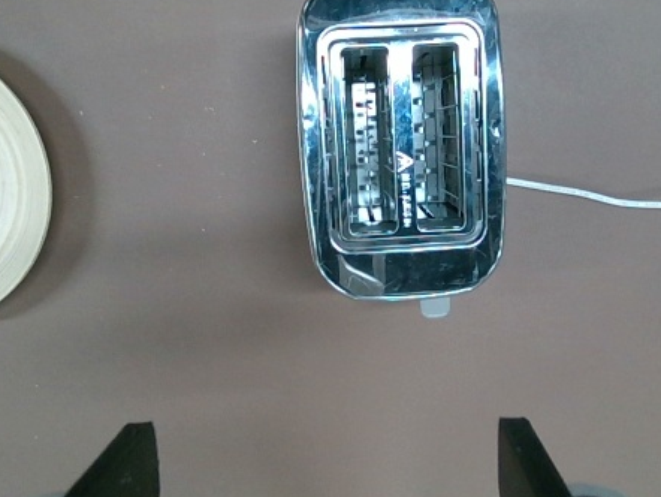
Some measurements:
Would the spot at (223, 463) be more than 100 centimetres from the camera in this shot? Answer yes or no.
no

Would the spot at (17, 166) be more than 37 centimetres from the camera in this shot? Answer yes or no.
yes

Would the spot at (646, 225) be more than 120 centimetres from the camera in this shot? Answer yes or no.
no

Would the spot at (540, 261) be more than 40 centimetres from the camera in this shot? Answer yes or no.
yes

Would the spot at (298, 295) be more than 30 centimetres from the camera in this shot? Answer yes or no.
yes

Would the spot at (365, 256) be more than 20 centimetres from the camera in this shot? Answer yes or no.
yes

